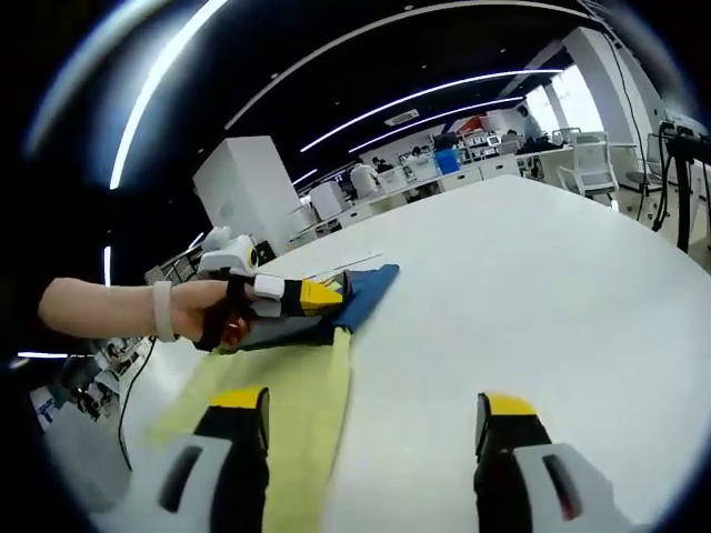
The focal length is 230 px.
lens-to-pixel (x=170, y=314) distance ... 0.187 m
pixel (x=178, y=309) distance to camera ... 0.192 m
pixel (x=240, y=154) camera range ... 2.447 m
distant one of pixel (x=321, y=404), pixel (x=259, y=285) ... Pixel (x=259, y=285)
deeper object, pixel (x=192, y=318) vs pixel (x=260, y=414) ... Pixel (x=192, y=318)
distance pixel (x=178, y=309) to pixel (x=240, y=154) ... 3.228 m
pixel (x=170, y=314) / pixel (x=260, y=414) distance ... 0.207 m
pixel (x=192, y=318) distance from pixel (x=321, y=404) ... 0.168 m
